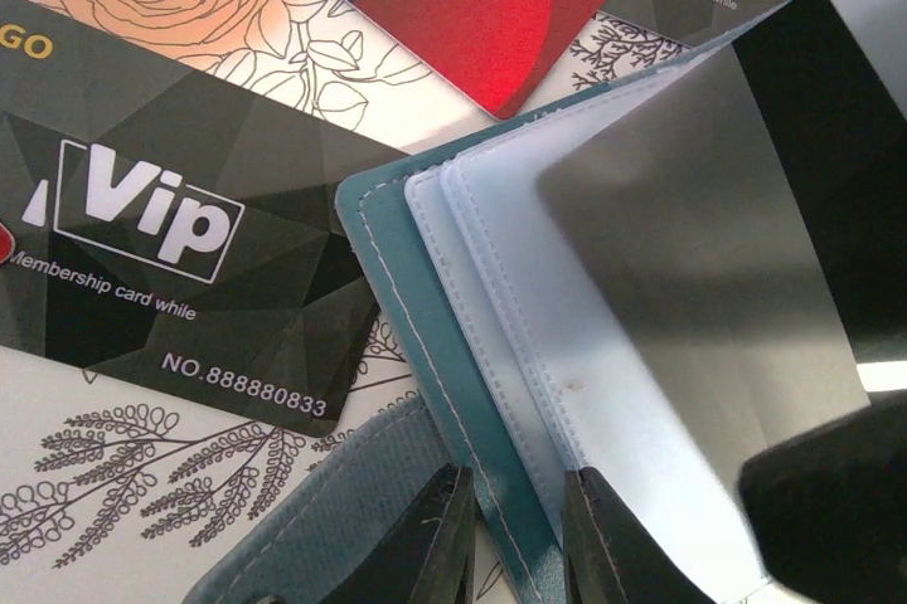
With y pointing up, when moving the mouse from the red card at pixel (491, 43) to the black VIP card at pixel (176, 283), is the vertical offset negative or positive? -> negative
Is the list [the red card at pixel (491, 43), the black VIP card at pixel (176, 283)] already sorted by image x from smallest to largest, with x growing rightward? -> no
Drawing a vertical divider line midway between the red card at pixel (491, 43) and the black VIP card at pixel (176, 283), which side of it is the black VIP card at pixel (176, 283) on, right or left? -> left
